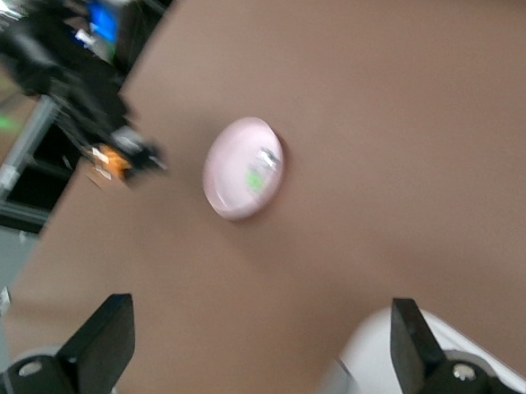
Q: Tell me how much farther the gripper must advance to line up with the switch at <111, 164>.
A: 28.6 centimeters
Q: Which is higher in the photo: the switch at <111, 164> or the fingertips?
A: The switch at <111, 164>
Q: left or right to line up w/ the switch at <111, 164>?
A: Left
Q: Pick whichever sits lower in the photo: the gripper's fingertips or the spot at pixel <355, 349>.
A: The spot at pixel <355, 349>
